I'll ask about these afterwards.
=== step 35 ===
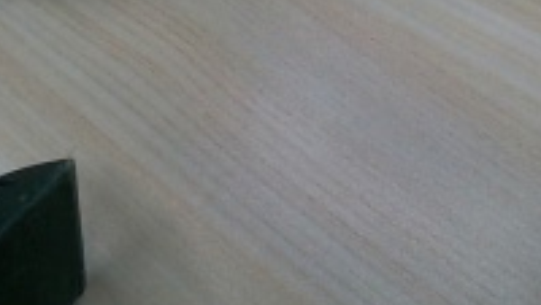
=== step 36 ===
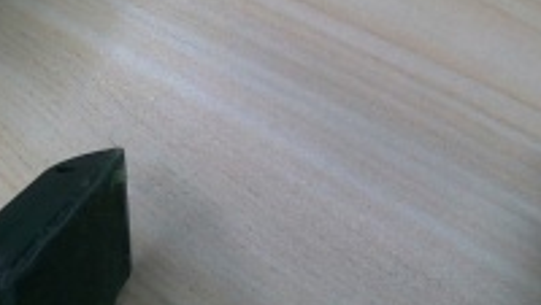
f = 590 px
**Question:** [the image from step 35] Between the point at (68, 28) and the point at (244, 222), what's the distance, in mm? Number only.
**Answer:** 58

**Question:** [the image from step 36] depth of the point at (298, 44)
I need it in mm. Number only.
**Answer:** 128

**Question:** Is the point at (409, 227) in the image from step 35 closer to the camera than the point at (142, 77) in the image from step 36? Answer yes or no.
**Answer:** yes

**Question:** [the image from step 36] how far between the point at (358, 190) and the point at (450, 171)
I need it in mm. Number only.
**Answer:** 18

